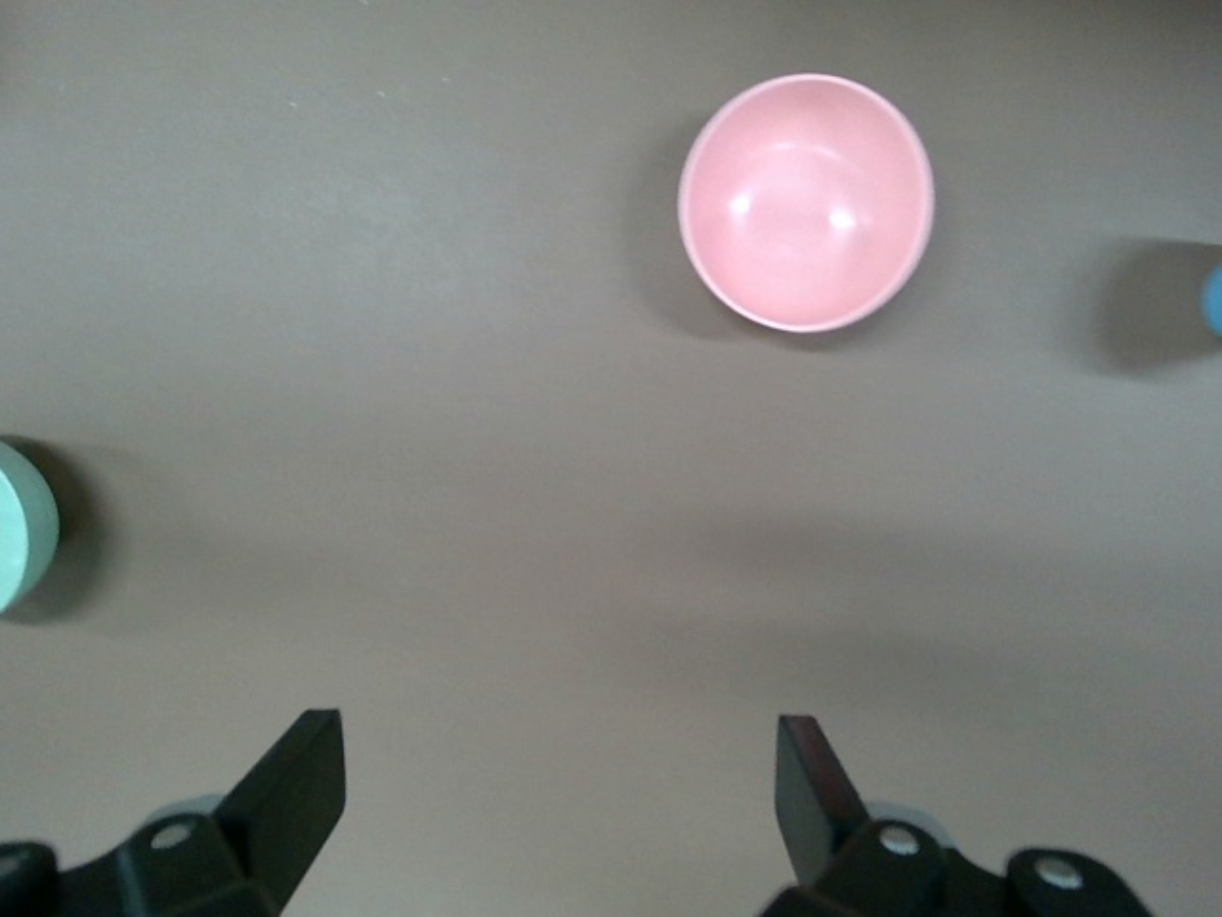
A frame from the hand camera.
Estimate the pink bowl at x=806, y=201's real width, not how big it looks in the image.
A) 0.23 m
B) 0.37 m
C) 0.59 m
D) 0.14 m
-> D) 0.14 m
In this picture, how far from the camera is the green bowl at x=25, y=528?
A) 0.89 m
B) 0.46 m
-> B) 0.46 m
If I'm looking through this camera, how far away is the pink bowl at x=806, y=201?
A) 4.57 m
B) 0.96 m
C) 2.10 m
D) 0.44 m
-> D) 0.44 m
